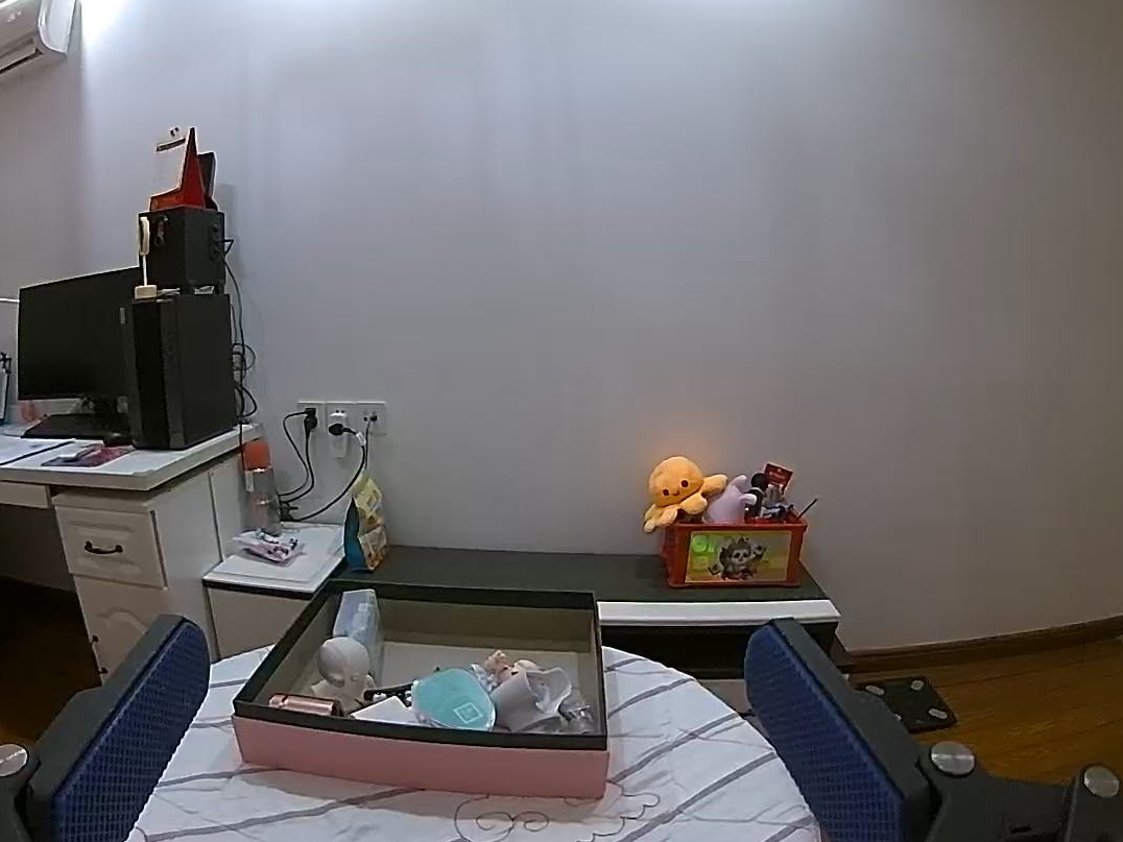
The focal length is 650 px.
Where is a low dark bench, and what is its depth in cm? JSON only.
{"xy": [591, 568], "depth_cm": 152.3}
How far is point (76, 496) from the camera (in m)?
1.198
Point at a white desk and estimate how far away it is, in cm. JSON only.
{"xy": [66, 480], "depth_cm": 120.6}
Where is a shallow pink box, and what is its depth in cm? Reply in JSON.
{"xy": [424, 755], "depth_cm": 40.2}
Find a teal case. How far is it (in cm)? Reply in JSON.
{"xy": [452, 703], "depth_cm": 42.2}
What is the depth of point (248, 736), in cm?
42.0
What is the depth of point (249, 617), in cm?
136.6
